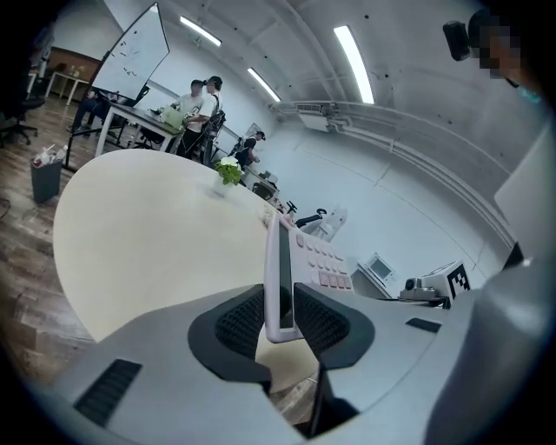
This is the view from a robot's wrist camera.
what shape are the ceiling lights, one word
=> Rectangular
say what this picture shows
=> A gripper is holding a pink calculator near a pale tabletop in a workshop-like room with people in the background.
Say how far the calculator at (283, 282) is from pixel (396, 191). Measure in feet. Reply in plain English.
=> They're about 10.2 ft apart.
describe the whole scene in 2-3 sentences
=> It's a wide fisheye view of an indoor workspace with a wood-look floor, white walls and long ceiling lights. In front, gripper jaws hold a pink calculator by a pale table with a small potted plant. Further back, people stand near desks and a whiteboard, and a bin sits on the floor to the left.
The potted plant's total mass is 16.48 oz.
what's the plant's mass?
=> 16.48 oz
